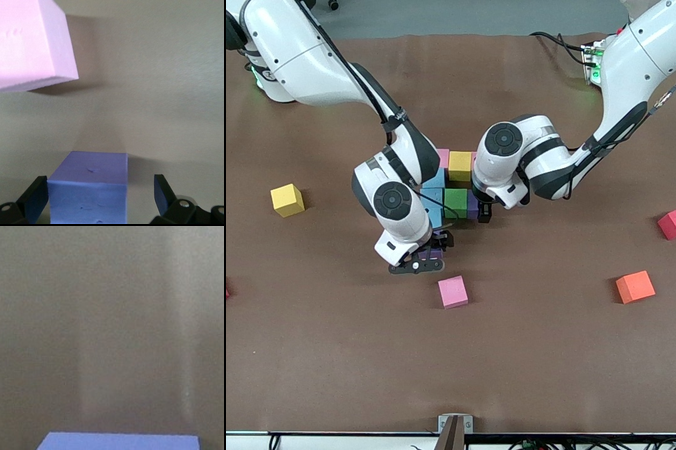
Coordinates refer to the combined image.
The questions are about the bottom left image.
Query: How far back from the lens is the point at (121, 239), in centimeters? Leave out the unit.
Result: 16.6
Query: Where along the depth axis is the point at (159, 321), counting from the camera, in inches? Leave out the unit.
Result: 6.6
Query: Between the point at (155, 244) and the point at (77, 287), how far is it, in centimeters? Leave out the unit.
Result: 3.3
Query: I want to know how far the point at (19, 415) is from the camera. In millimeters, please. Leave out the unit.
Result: 181
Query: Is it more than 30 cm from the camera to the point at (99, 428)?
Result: no
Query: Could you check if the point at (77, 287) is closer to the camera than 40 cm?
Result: yes
